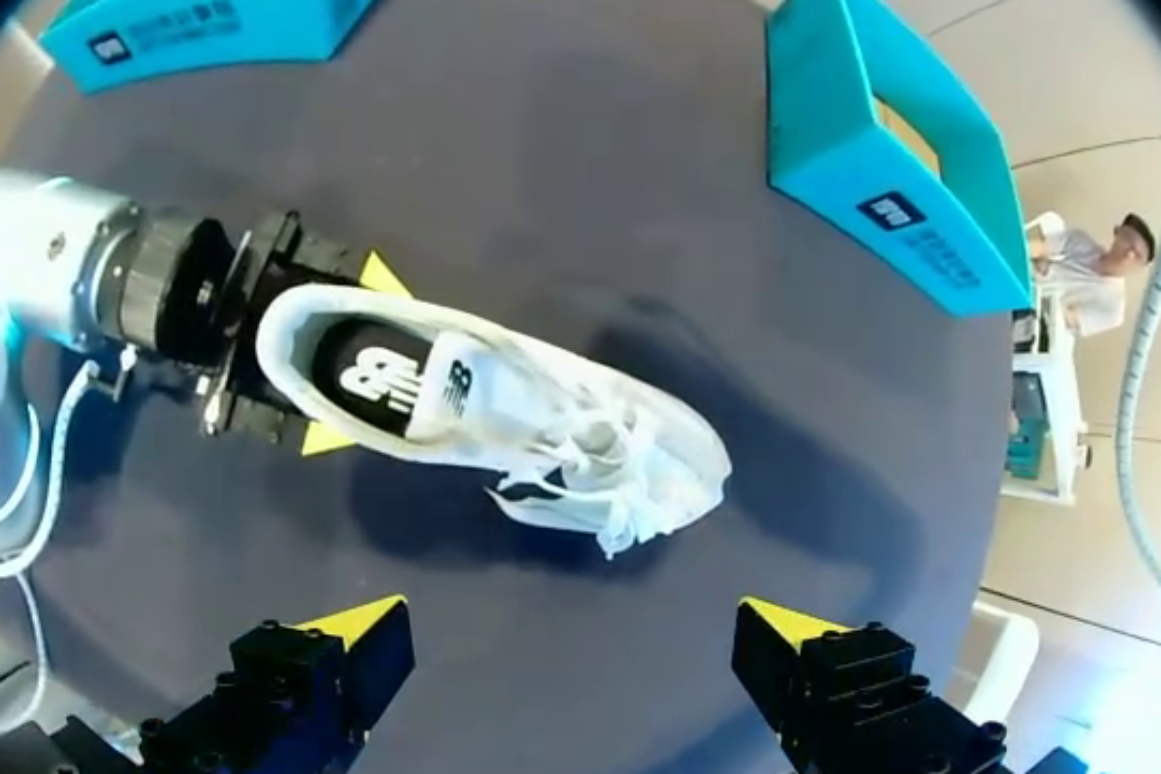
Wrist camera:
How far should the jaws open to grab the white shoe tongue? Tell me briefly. About 0.059 metres across.
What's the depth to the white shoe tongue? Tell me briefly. Depth: 0.203 metres.
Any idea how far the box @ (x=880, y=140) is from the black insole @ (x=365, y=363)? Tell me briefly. roughly 0.393 metres
